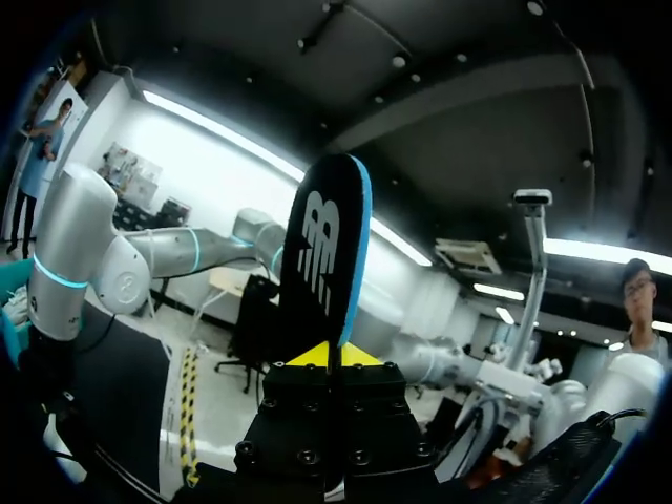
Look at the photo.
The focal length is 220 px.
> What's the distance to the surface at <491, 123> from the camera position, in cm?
Around 152.7 cm.
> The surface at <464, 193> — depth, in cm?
Roughly 276.6 cm from the viewpoint.
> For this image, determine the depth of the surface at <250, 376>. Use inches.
78.3 in from the camera.
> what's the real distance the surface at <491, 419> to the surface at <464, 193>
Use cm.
About 316.8 cm apart.
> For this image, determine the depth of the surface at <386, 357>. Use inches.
Maybe 14.5 in.
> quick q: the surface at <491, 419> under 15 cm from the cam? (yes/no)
No
